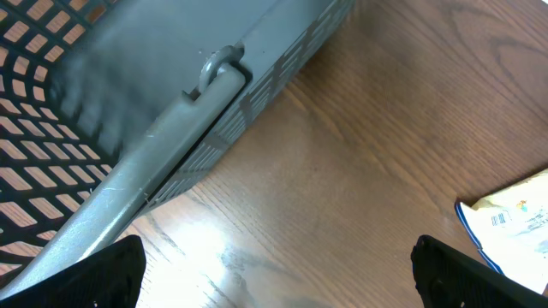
Q1. How far away from the fingertips is the grey basket at 172,128?
A1. 8.2 cm

